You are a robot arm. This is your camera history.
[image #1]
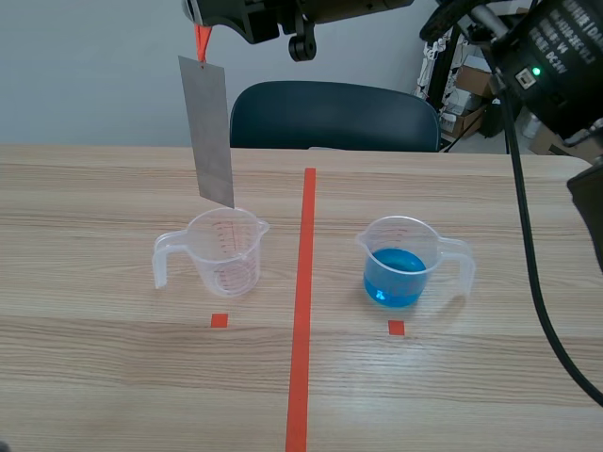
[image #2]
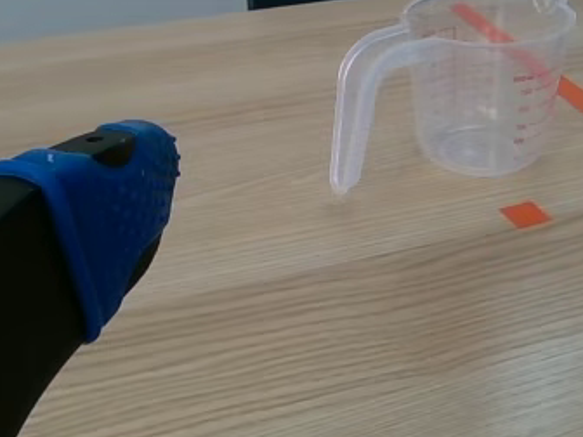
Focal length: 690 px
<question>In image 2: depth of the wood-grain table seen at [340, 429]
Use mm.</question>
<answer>The wood-grain table seen at [340, 429] sits about 255 millimetres away.</answer>
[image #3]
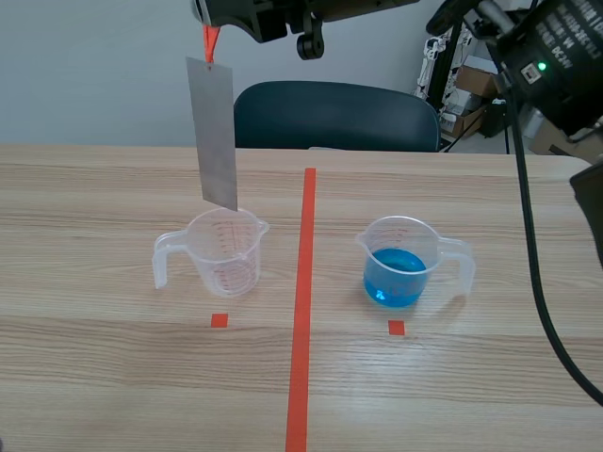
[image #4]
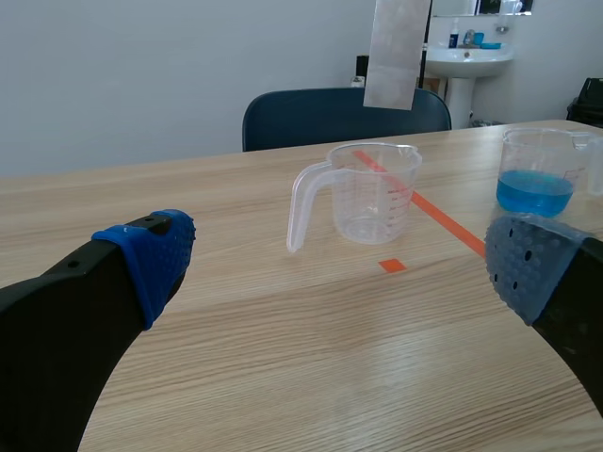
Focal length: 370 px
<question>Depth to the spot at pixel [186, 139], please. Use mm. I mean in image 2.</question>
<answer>It's 450 millimetres away.</answer>
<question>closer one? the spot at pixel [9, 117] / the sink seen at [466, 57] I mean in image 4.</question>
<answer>That's the spot at pixel [9, 117].</answer>
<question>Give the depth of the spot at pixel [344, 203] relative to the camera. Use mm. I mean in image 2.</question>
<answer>About 374 millimetres.</answer>
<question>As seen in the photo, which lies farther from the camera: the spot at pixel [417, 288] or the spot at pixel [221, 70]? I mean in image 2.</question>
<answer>Farther: the spot at pixel [221, 70]</answer>
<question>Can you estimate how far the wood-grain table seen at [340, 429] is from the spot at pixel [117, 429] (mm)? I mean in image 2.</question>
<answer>Estimated: 83 millimetres.</answer>
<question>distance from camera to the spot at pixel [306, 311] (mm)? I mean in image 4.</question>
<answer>About 306 millimetres from the camera.</answer>
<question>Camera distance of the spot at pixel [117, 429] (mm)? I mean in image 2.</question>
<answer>Looks like 269 millimetres.</answer>
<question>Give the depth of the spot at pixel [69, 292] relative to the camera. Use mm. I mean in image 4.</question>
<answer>It's roughly 68 millimetres from the lens.</answer>
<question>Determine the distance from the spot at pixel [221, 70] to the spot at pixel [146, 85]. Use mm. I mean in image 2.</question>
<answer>My estimate is 58 millimetres.</answer>
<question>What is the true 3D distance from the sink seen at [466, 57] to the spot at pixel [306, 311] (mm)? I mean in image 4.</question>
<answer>About 2480 millimetres apart.</answer>
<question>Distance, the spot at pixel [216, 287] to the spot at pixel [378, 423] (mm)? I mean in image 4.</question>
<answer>approx 181 millimetres</answer>
